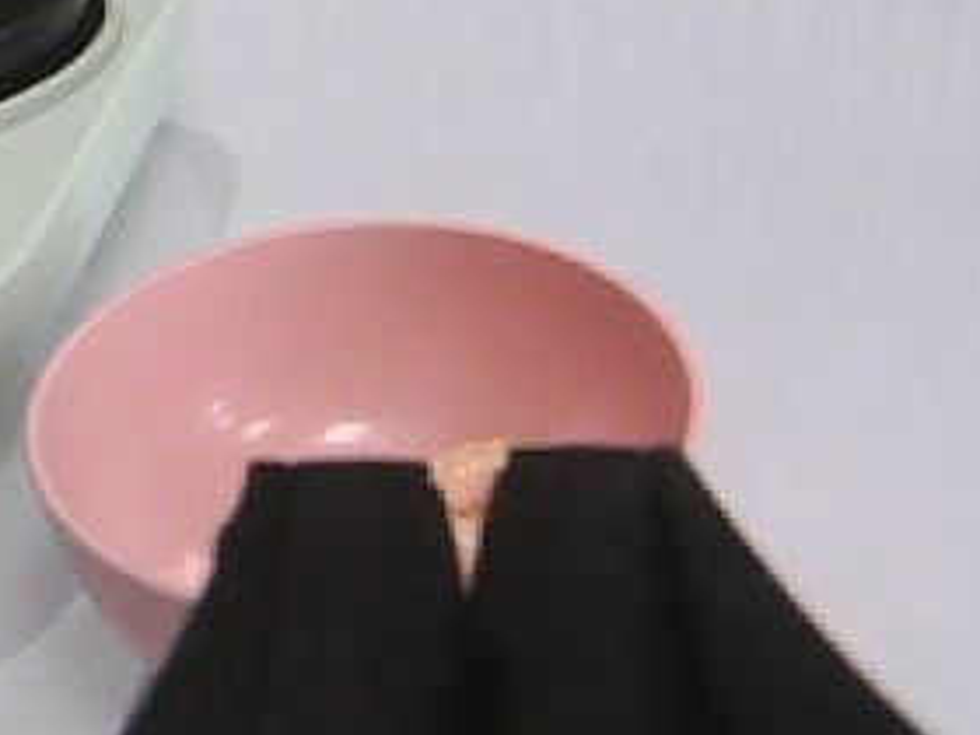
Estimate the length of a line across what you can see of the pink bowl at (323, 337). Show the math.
Physical size ≈ 12.9 cm
Opposite edges: (51, 507), (612, 279)
Size in the image = √((612 - 51)² + (507 - 279)²) = 606 px
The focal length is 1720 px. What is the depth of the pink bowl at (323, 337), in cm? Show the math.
Depth = focal length × physical size / size in the image = 1720 × 12.9 / 606 = 36.6 cm
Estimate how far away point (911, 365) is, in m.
0.446
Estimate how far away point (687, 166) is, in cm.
54.8
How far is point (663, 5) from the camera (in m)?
0.672
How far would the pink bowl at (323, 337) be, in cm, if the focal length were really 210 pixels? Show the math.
Depth = focal length × physical size / size in the image = 210 × 12.9 / 606 = 4.5 cm
